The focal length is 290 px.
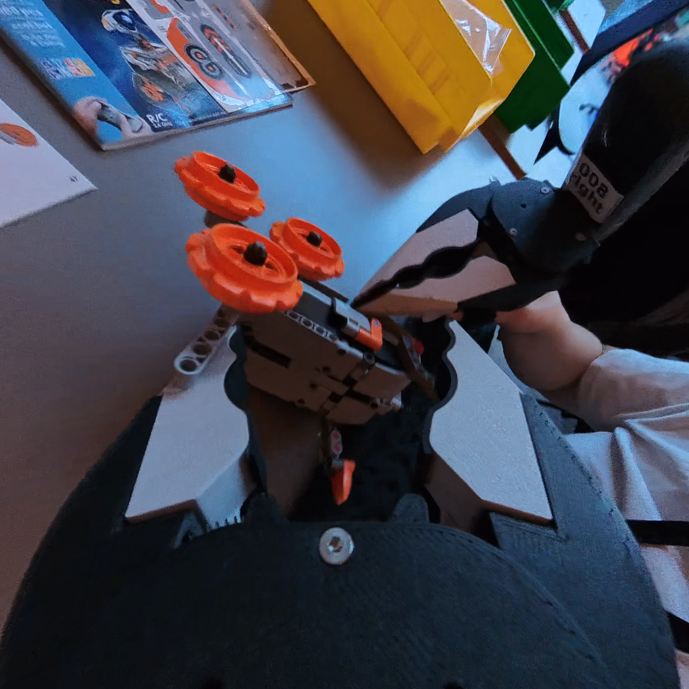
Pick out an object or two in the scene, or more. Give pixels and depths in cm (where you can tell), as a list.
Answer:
- clear plastic bag [481, 33]
- grey brick-built model [320, 369]: 16.5 cm
- grey table [112, 298]: 17.5 cm

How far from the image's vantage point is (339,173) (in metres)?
0.300

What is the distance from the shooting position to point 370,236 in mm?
300

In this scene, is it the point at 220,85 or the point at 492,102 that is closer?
the point at 220,85

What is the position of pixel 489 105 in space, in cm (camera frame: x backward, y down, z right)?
(-41.1, -33.9, 20.6)

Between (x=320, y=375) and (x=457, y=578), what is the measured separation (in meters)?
0.128

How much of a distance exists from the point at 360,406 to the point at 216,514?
0.402 feet

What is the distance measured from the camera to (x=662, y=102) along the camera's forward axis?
0.385ft

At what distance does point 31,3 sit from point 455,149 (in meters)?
0.450

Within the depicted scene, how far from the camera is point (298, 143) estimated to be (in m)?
0.282

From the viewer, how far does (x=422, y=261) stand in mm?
191

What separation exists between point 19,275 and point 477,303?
261 mm

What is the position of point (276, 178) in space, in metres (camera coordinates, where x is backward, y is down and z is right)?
(-0.258, -0.148, -0.061)

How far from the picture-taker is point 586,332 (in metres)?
0.346

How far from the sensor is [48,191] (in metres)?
0.171

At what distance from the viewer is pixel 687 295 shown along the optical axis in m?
0.567

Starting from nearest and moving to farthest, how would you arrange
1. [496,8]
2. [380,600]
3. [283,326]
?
[380,600], [283,326], [496,8]

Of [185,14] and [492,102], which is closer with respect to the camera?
[185,14]
